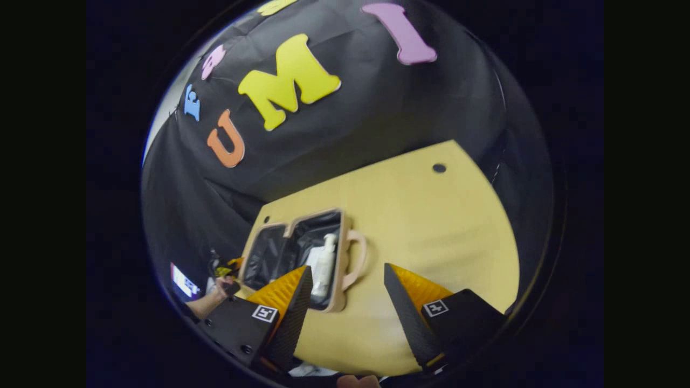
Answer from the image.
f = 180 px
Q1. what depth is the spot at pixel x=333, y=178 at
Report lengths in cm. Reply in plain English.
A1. Along the camera's viewing axis, the spot at pixel x=333, y=178 is 80.3 cm out.

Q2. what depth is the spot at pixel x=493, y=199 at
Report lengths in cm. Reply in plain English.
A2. Along the camera's viewing axis, the spot at pixel x=493, y=199 is 36.2 cm out.

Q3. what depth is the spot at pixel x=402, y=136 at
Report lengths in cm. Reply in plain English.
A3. Along the camera's viewing axis, the spot at pixel x=402, y=136 is 61.6 cm out.

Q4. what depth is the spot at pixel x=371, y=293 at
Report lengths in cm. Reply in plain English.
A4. Along the camera's viewing axis, the spot at pixel x=371, y=293 is 39.0 cm out.

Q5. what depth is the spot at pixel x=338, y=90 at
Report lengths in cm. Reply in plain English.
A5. Along the camera's viewing axis, the spot at pixel x=338, y=90 is 48.3 cm out.

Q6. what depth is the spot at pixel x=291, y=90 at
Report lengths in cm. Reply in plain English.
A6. Along the camera's viewing axis, the spot at pixel x=291, y=90 is 48.2 cm out.

